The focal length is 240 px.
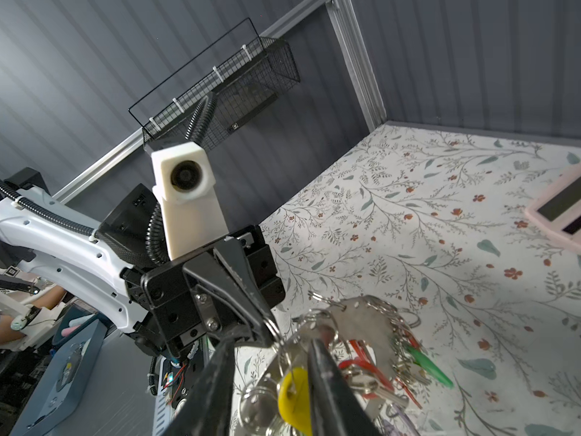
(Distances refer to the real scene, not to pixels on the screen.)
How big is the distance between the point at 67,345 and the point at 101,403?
36.3cm

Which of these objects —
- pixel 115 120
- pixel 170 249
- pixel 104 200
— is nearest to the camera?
pixel 170 249

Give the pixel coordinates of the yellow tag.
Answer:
[294,392]

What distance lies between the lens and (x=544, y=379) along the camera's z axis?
266 millimetres

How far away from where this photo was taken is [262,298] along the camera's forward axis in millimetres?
137

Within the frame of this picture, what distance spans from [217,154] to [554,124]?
0.712 meters

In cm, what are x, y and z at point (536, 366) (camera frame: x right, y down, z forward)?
(25.0, 14.1, 27.5)

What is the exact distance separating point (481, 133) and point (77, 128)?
911 mm

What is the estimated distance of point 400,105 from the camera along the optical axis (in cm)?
73.0

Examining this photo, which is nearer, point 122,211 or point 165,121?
point 122,211

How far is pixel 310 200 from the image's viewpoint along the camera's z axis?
0.696 m

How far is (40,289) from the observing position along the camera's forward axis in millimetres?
962

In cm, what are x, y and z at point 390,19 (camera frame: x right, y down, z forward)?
(23.3, -43.8, 58.4)

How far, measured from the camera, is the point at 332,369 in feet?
0.256

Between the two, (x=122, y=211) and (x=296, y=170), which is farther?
(x=296, y=170)

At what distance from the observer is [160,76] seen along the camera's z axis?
1.863 ft

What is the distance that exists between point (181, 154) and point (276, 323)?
0.111 m

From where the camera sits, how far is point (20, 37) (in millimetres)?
454
